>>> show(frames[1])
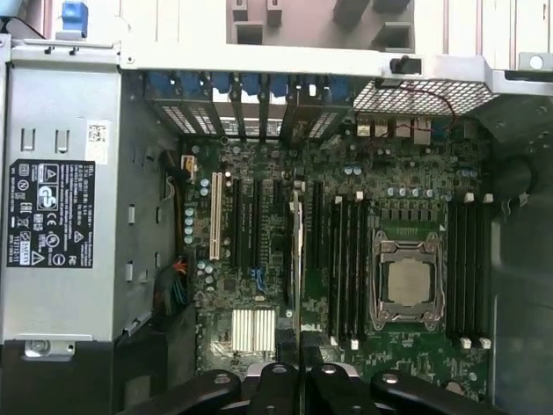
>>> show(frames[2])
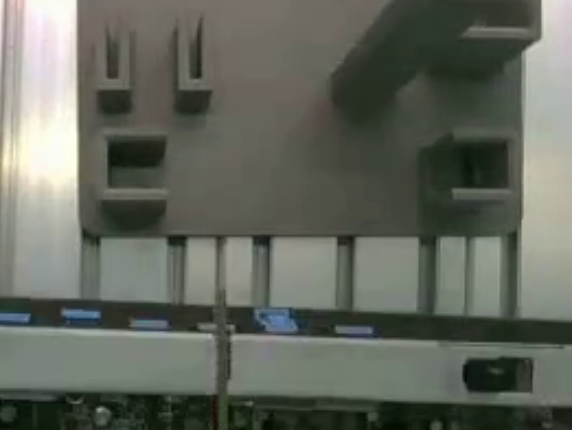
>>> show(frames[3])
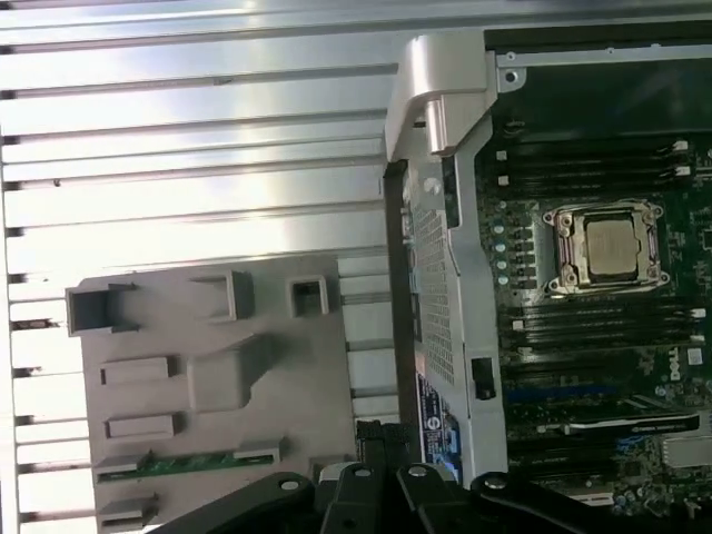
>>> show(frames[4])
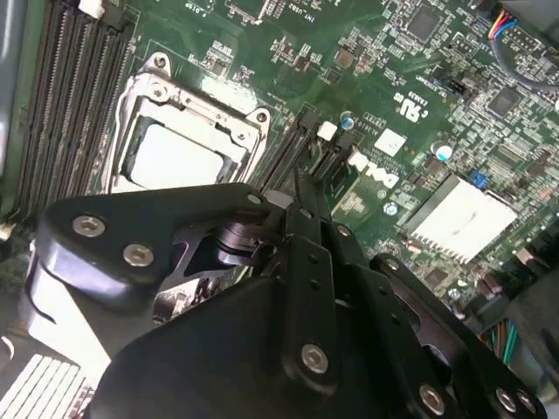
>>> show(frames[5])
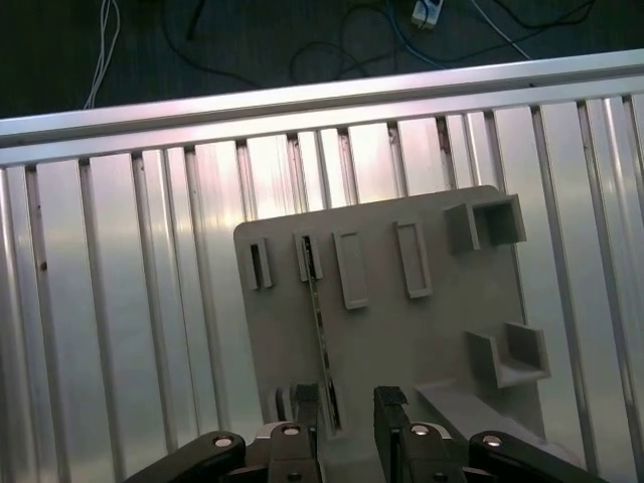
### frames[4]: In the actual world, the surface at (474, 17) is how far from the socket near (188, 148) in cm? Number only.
14.9

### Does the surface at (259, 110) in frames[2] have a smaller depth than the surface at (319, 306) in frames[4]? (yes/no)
no

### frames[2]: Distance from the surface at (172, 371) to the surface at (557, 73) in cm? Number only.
29.2

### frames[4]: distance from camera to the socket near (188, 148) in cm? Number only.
18.4

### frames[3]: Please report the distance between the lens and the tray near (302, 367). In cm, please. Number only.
36.5

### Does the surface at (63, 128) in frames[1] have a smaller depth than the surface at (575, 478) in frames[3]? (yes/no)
yes

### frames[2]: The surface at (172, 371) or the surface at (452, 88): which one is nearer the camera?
surface at (172, 371)

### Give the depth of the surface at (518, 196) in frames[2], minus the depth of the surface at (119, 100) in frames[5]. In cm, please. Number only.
-68.7

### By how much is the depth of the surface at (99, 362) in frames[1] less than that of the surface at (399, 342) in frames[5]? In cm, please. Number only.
9.6

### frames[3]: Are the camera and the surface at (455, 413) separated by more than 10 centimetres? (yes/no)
yes

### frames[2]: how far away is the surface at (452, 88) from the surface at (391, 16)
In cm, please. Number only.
10.7

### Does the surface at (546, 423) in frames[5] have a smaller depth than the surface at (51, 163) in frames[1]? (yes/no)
no

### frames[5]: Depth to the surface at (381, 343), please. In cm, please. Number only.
29.8

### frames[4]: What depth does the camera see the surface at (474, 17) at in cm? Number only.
15.3

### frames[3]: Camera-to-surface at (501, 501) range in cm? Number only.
9.4

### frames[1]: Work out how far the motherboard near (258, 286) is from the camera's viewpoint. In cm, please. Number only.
34.1

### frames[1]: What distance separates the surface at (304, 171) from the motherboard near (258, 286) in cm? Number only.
12.6

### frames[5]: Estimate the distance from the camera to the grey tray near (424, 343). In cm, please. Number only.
29.9

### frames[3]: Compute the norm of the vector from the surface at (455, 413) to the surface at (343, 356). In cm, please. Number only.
15.0

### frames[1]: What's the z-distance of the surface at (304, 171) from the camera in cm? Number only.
36.0

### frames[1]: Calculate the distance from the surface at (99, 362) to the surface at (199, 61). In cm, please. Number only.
18.8

